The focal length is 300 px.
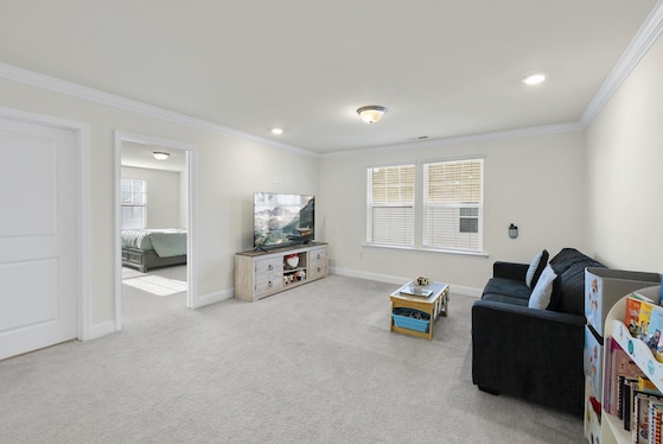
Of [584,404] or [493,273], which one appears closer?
[584,404]

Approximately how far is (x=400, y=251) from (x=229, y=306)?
116 inches

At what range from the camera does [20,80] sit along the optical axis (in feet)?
8.59

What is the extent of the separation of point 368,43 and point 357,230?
4039 millimetres

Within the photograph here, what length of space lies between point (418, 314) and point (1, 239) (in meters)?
3.95

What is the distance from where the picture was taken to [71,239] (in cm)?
304

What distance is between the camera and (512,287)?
3.35 m

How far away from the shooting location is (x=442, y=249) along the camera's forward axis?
494 cm

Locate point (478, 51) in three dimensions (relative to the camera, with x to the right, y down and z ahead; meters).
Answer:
(1.07, -1.24, 2.16)

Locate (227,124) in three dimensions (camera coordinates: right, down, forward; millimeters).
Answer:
(-1452, -1367, 4186)

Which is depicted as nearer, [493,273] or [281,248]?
[493,273]

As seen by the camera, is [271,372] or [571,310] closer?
[571,310]

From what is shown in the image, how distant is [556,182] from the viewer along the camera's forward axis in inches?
159

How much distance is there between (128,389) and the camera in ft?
7.46

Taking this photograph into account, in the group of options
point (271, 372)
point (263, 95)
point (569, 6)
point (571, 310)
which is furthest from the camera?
point (263, 95)

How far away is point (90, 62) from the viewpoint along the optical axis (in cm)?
243

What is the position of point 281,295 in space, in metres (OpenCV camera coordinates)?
(-0.77, 1.12, 4.70)

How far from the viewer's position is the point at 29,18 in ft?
6.13

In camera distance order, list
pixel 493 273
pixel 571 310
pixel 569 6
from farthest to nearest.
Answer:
pixel 493 273
pixel 571 310
pixel 569 6

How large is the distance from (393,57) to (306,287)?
379 centimetres

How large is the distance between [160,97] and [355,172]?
349cm

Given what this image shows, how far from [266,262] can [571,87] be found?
4.14m

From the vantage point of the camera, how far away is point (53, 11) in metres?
1.79
